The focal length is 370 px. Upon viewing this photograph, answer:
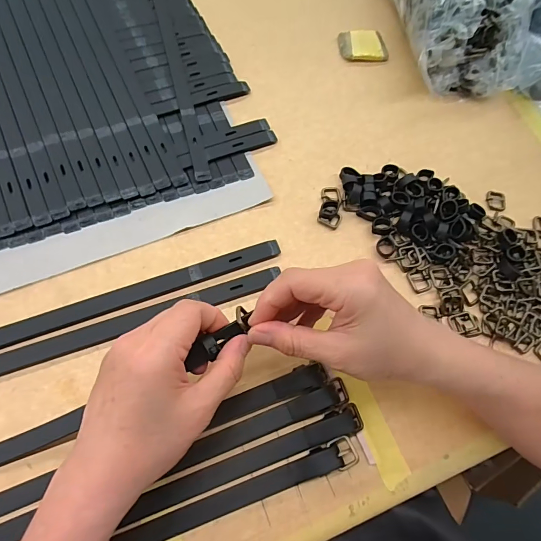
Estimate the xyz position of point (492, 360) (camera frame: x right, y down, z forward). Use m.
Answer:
(0.157, 0.063, 0.265)

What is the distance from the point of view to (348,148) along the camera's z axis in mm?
416

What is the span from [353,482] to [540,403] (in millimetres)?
149

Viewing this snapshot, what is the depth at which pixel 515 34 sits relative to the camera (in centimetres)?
43.0

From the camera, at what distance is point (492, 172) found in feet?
1.409

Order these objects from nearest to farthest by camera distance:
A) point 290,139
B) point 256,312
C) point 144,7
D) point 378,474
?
1. point 256,312
2. point 378,474
3. point 290,139
4. point 144,7

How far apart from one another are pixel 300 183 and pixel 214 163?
0.300 feet

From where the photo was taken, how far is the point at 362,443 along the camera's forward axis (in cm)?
30.1

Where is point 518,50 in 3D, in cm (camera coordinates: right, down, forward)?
(28.6, -25.3, 43.3)

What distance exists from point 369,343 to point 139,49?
1.365 feet

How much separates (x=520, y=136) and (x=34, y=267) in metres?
0.552

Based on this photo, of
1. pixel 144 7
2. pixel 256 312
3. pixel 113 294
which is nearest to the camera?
pixel 256 312

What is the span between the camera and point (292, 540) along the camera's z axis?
271 millimetres

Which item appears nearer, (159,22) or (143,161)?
(143,161)

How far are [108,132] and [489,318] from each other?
41.5 cm

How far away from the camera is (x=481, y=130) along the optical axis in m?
0.449

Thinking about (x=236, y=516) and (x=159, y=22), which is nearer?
(x=236, y=516)

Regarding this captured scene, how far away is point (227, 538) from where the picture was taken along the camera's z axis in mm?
268

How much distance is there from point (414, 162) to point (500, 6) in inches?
8.59

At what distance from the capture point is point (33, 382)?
0.296 metres

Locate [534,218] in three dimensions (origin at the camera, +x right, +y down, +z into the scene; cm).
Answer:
(28.5, -5.7, 40.5)

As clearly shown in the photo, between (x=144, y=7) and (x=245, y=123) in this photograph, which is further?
(x=144, y=7)

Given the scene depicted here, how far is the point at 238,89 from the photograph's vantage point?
0.428 meters
